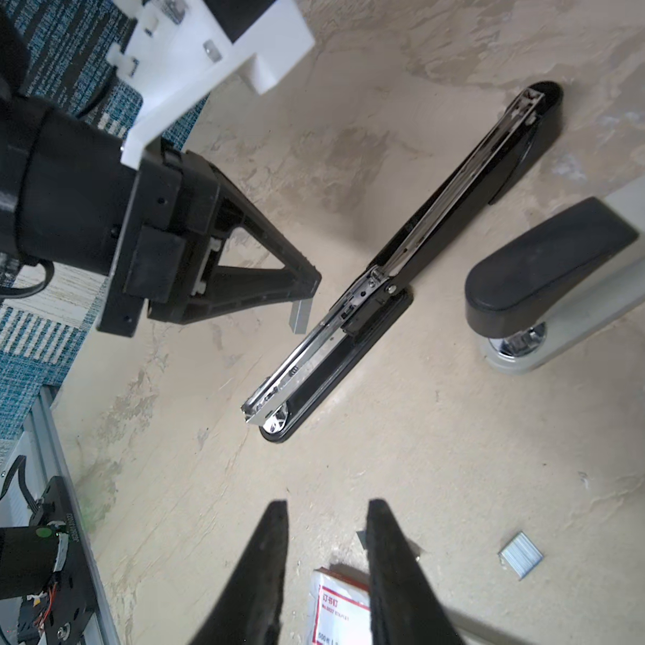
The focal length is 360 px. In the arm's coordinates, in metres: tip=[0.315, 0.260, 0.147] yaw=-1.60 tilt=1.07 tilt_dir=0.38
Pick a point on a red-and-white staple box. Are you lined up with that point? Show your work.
Red-and-white staple box: at (338, 609)
Where the gripper would land if lowered straight down: (469, 519)
Gap right in the image ≈ -0.077 m
Gap up in the image ≈ -0.042 m
Image right, in the arm's axes = (cos(yaw), sin(yaw)) = (cos(-1.60), sin(-1.60)) = (-0.029, -1.000)
Image up, in the arm's axes = (-sin(yaw), cos(yaw)) = (1.000, -0.029)
Move = gap right * image right + gap up * image up = -0.077 * (-0.029, -1.000) + (-0.042) * (1.000, -0.029) = (-0.040, 0.078) m
Goal = tip + move = (0.315, 0.260) + (-0.040, 0.078) = (0.275, 0.338) m
Distance to move = sqrt((-0.040)^2 + 0.078^2) = 0.088 m
Lined up (within 0.02 m)? 0.088 >= 0.02, so no
